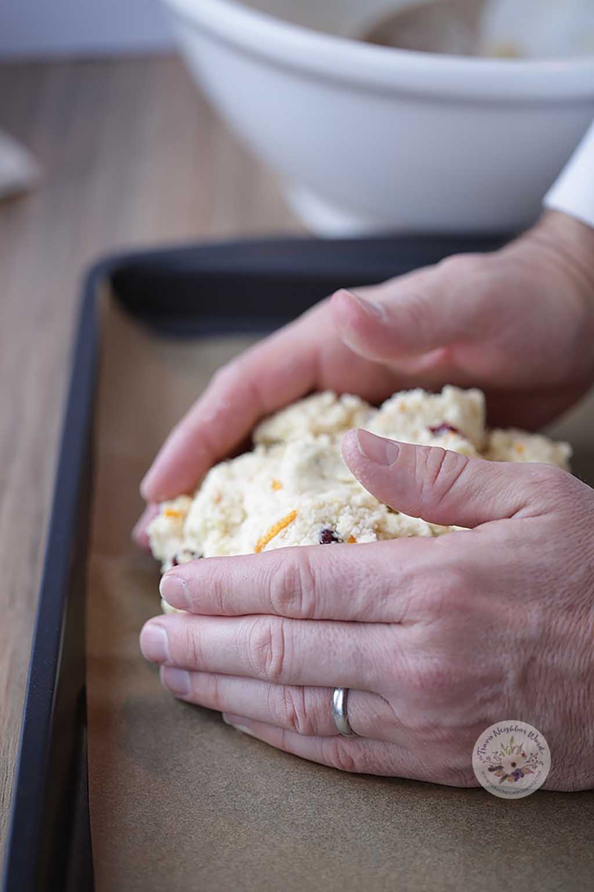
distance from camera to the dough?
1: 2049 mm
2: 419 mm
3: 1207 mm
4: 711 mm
2: 419 mm
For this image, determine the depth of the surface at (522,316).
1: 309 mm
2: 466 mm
2: 466 mm
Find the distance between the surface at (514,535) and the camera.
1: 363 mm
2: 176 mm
1: 363 mm
